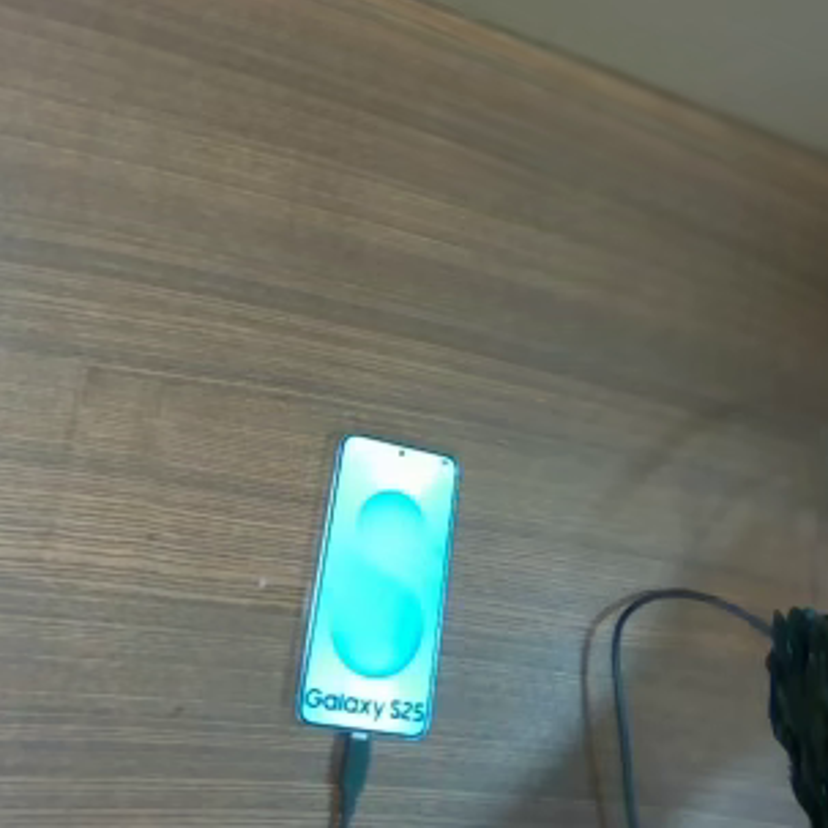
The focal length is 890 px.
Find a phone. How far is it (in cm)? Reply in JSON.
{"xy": [373, 627], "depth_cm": 45.2}
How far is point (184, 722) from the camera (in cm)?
41.1
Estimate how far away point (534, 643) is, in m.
0.494
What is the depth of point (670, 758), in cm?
50.9
